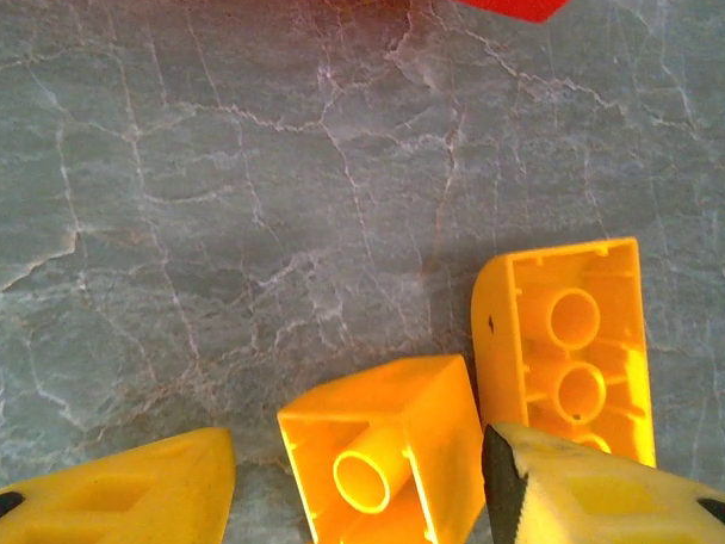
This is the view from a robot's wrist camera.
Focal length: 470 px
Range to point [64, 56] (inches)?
3.7 in
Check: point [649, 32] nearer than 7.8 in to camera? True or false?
True
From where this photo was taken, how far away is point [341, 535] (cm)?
9.8 cm
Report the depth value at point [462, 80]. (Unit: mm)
116 mm
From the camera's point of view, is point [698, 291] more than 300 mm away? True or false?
False
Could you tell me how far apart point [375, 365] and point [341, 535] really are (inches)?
1.4 in
